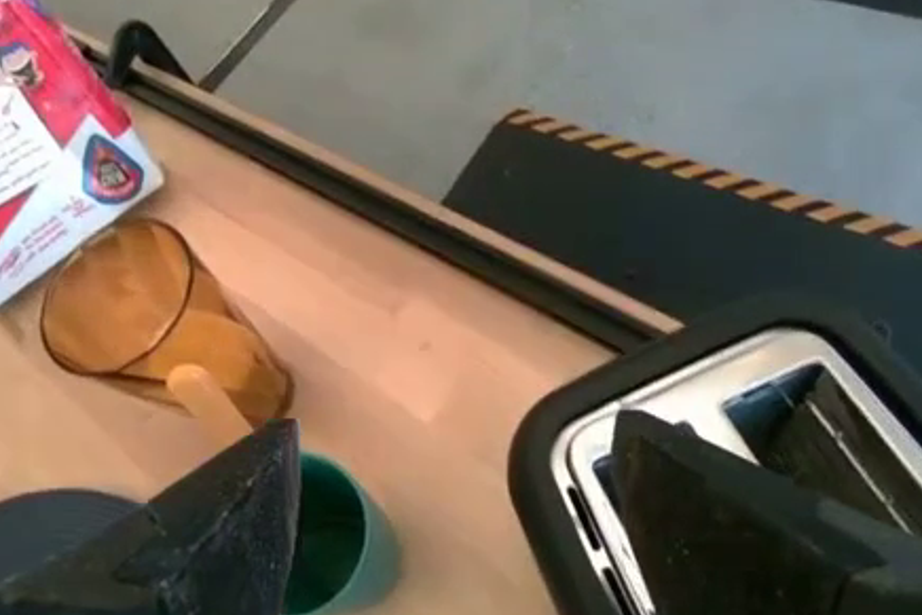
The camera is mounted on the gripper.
Query: How much more must the gripper move forward for its fingers to be level with the orange-handled spoon @ (206, 394)? I need it in millimeters. A rough figure will do.
Result: 177
Query: Relative to the gripper, how far over to the left or right is the orange-handled spoon @ (206, 394)? I need it in millimeters. A rough figure will do. Use signs: + is left.
Result: 88
